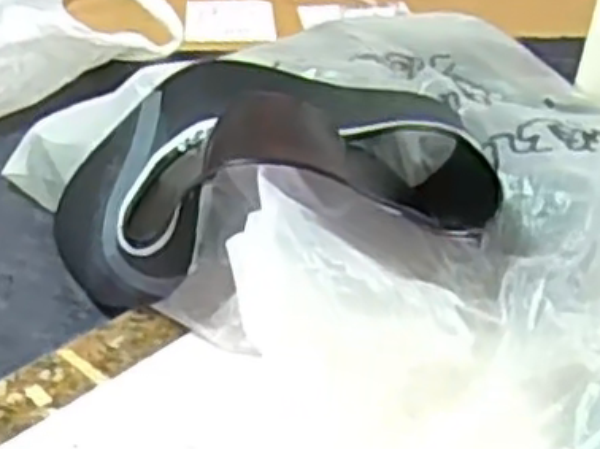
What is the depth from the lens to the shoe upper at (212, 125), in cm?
53.9
